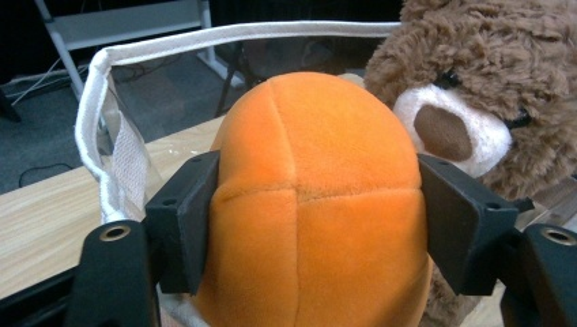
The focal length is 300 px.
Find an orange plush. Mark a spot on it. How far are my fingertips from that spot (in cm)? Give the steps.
Where the fingertips would meet: pixel (314, 169), depth ≈ 11.2 cm
Orange plush: pixel (317, 262), depth ≈ 7.8 cm
Ahead = object depth - fingertip depth = 7.8 - 11.2 = -3.4 cm
Right of the fingertips ≈ -0.2 cm
Down from the fingertips ≈ 2.4 cm
Straight-line distance = √(ahead² + right² + down²) = √((-3.4)² + (-0.2)² + 2.4²) = 4.2 cm
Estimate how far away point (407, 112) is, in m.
0.162
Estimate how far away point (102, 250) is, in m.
0.060
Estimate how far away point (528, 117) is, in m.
0.142
